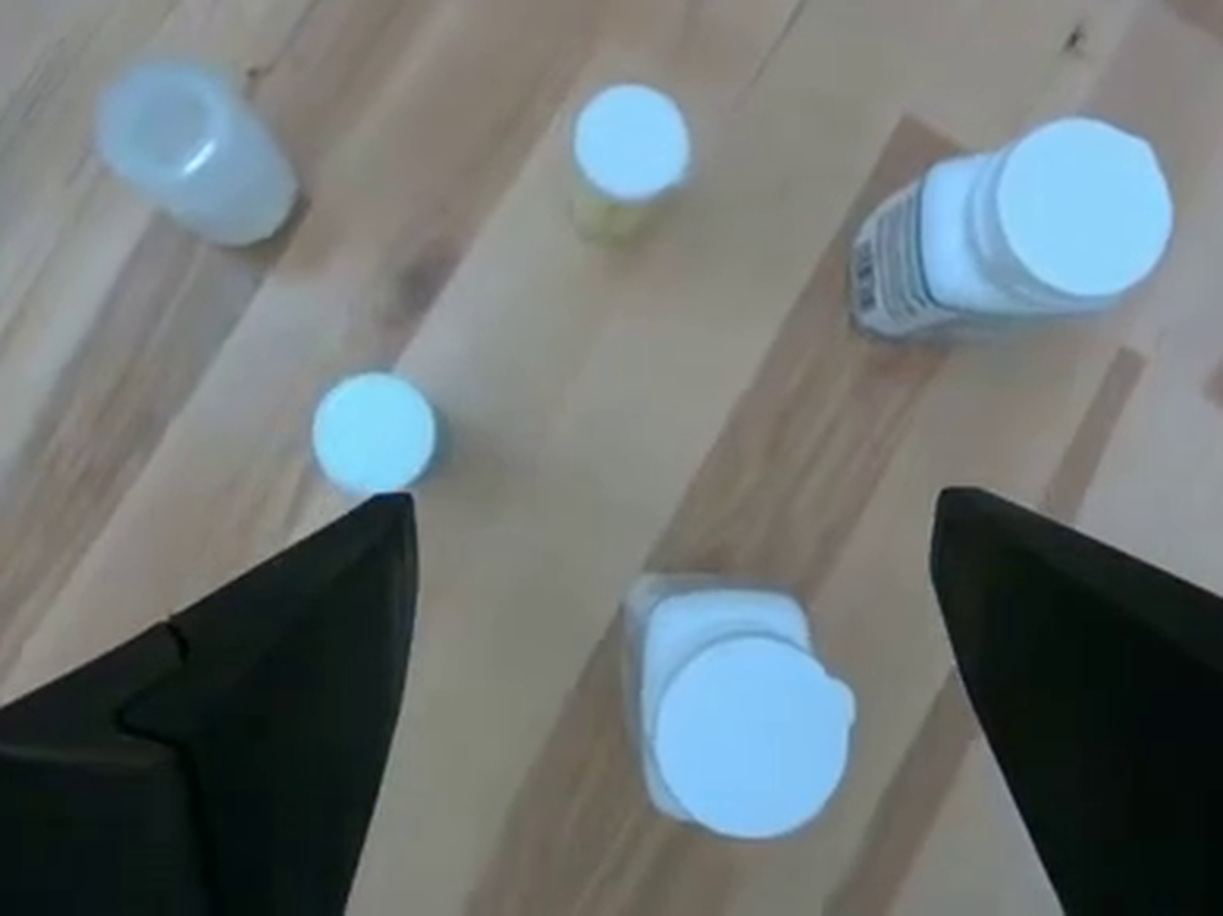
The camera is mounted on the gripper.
Imagine showing someone this image flipped left-to-right; which object would they see farther right, the small white cap at (374, 415) or the white bottle cap at (751, 726)? The small white cap
If a waterline drawn on the image rose steadily from its bottom edge, which of the white bottle cap at (751, 726) or the small white cap at (374, 415) would it reach last? The small white cap
Shove the small white cap at (374, 415) toward the white bottle cap at (751, 726): does it go right or left in this picture? Right
Ranked by vertical place in the image, with rank 1 nearest the top edge, which of the white bottle cap at (751, 726) or the small white cap at (374, 415) has the lower-numbered rank? The small white cap
